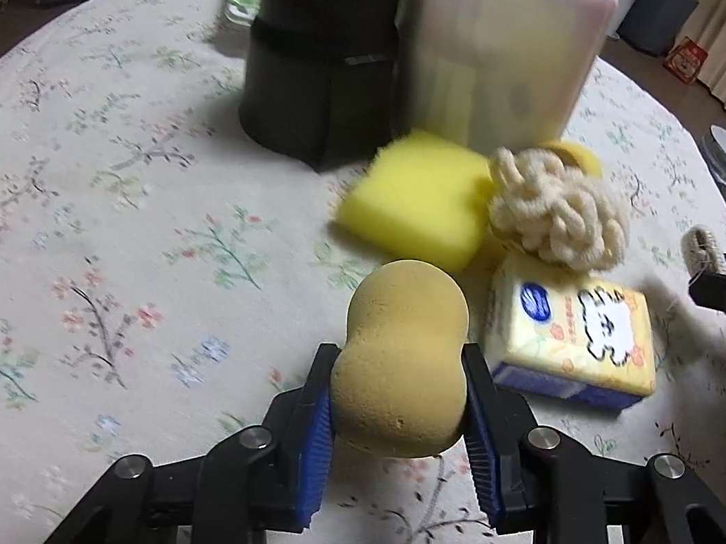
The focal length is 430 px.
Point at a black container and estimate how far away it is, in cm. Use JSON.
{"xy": [319, 44], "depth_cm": 17.2}
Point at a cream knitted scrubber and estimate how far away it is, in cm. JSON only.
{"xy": [559, 208], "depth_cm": 14.2}
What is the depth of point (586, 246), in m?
0.146
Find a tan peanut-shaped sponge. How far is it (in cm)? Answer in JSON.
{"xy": [402, 360], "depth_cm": 9.5}
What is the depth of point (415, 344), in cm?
9.8
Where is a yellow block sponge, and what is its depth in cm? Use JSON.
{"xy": [418, 206], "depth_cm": 17.4}
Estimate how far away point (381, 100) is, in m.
0.203
